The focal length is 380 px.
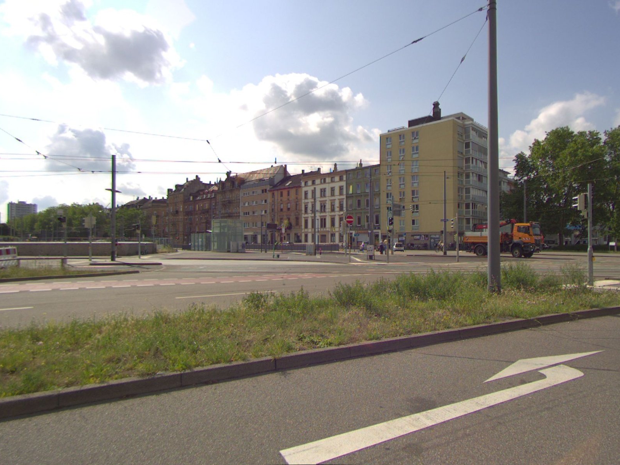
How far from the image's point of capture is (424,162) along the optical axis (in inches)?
2797

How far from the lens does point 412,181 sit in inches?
2876

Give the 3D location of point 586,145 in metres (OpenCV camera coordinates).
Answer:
(42.15, -12.76, 57.81)

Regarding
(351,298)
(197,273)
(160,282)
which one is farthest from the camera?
(197,273)

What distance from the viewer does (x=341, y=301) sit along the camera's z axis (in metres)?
8.10

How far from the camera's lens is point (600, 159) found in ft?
184

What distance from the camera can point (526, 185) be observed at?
65328mm

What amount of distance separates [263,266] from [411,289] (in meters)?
13.0

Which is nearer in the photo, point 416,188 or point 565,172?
point 565,172

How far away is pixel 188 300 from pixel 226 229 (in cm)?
4158

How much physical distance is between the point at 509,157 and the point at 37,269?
73334 millimetres

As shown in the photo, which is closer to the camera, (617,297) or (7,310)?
(7,310)

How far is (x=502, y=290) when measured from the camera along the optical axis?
27.3ft

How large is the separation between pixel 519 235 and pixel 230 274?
108ft

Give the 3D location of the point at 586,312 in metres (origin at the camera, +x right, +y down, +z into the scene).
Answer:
(5.39, 1.49, 7.36)

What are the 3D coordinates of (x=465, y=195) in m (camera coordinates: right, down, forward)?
(28.93, -6.61, 70.32)

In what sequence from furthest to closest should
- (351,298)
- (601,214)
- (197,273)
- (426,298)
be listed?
(601,214)
(197,273)
(426,298)
(351,298)

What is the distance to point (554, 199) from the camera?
198 feet

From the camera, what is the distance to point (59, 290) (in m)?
10.5

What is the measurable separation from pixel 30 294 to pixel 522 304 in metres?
11.3

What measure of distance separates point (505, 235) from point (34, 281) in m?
39.3

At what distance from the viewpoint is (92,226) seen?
93.4 ft

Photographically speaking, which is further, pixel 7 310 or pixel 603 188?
pixel 603 188
